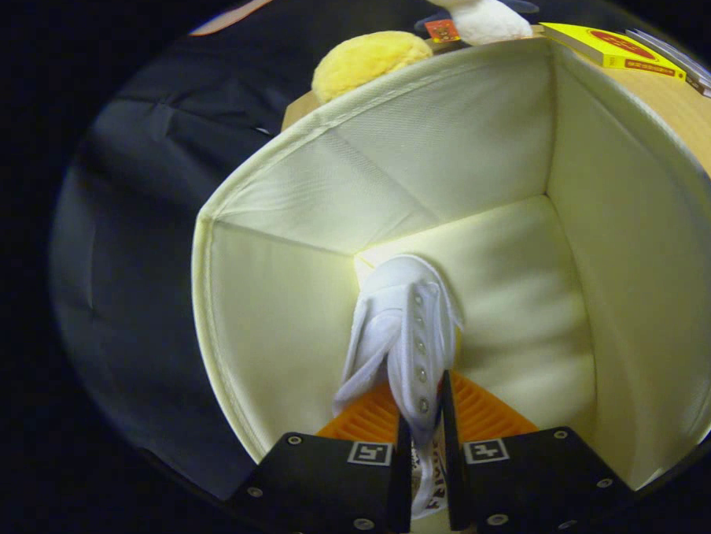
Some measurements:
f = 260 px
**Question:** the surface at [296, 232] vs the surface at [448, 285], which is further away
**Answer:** the surface at [448, 285]

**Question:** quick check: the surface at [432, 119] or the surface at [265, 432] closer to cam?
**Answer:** The surface at [432, 119].

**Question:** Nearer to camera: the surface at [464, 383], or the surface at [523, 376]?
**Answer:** The surface at [464, 383] is closer.

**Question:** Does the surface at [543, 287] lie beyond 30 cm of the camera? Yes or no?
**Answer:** No

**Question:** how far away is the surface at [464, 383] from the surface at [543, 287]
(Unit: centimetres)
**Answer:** Roughly 11.2 cm in a straight line.

